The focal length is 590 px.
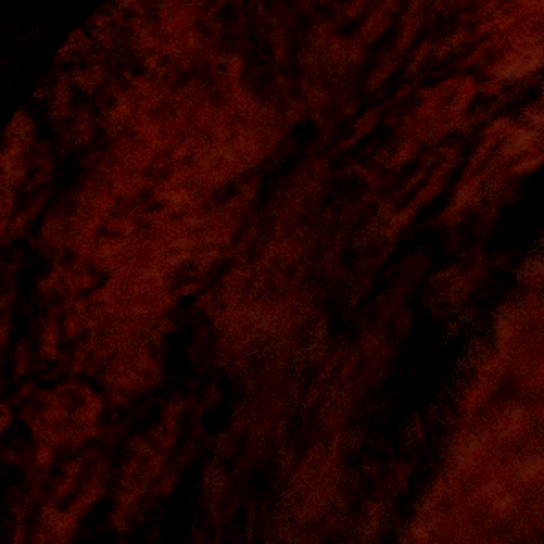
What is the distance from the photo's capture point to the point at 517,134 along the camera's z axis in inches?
59.8

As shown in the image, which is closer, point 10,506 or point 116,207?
point 116,207

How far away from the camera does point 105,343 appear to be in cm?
195

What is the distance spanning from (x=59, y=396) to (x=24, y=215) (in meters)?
0.59

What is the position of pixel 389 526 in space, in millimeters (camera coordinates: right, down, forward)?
(258, 551, 1259)

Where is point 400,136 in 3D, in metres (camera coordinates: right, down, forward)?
(0.39, -0.41, 1.73)

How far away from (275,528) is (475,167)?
3.52 ft

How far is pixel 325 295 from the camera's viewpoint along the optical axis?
5.53ft

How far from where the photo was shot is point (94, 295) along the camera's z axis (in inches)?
75.7

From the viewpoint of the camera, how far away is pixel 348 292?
5.36 ft

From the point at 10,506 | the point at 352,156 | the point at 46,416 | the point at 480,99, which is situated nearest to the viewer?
the point at 480,99

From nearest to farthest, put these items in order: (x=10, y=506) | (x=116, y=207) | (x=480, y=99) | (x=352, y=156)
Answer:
(x=480, y=99) < (x=352, y=156) < (x=116, y=207) < (x=10, y=506)

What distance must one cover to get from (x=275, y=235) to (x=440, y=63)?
744 millimetres

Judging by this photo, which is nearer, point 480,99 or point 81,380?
point 480,99

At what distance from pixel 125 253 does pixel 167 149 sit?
13.8 inches

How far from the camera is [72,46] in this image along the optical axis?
6.64 ft

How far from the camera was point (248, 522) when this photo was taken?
1.57 meters

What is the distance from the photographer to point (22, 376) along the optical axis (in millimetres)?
2034

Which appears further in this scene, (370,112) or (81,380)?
(81,380)

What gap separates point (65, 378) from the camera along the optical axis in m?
2.00

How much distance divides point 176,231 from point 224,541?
3.00 feet

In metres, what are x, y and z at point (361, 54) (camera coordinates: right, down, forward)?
(0.30, -0.71, 1.88)

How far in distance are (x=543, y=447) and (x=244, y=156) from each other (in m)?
1.21
